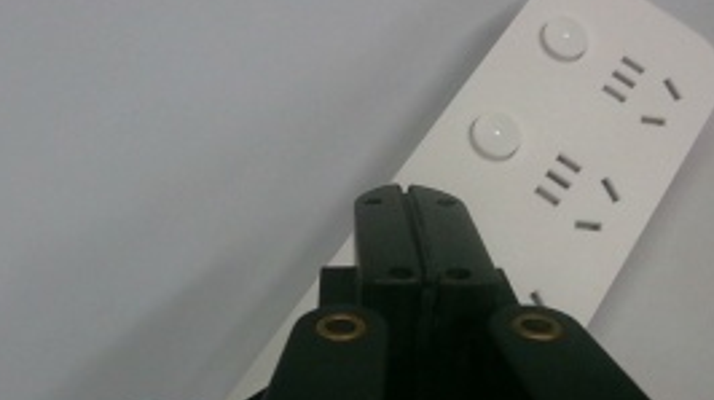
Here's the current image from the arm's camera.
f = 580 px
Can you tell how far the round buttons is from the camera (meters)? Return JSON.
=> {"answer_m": 0.172}
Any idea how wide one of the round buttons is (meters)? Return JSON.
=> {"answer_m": 0.015}
